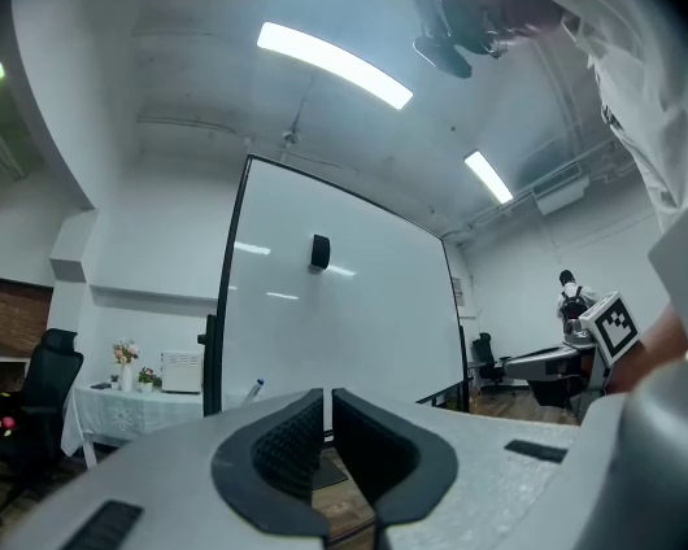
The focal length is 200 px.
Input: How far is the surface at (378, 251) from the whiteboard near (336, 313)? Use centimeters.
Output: 37.2 cm
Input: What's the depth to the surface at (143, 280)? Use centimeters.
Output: 118.1 cm
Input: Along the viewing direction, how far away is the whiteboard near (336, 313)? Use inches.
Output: 23.7 in
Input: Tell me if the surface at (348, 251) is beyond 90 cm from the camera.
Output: no
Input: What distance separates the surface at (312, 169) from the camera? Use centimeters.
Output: 230.5 cm
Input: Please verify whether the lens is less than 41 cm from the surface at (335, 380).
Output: no
